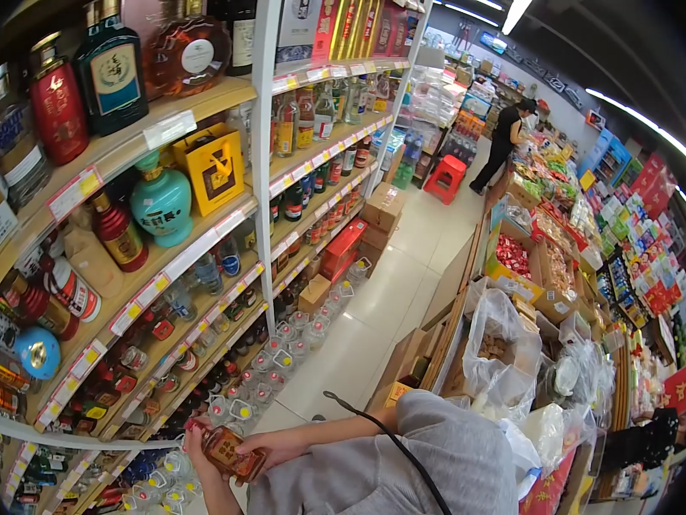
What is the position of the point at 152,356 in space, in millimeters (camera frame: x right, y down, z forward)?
(-569, 297, 604)

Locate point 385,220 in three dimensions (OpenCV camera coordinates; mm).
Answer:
(267, -229, 1641)

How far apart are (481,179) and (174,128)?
11.653 ft

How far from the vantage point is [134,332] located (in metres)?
0.545

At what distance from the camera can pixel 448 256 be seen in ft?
7.608

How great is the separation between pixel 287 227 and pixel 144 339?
66.1 centimetres

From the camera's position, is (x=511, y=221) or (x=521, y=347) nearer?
(x=521, y=347)

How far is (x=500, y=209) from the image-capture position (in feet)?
4.597

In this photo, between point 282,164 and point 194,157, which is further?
point 282,164

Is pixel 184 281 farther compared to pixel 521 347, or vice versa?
pixel 521 347

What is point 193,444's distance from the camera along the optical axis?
29.4 centimetres

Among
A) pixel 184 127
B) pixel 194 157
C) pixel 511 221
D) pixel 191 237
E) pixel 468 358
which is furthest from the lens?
pixel 511 221

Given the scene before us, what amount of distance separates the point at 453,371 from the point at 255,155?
102.1 centimetres

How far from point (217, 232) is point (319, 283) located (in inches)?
40.42

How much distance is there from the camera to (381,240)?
1784 mm

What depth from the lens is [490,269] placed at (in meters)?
1.106

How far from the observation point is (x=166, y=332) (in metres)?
0.638

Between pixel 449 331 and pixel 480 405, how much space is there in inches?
16.49

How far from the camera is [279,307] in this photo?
4.834 ft

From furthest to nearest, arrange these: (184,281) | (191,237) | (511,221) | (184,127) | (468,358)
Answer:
(511,221), (468,358), (184,281), (191,237), (184,127)

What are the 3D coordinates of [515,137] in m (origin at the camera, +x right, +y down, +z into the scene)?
(1.954, -1.347, 2.284)

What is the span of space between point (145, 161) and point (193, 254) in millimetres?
244

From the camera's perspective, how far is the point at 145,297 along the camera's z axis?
442 millimetres
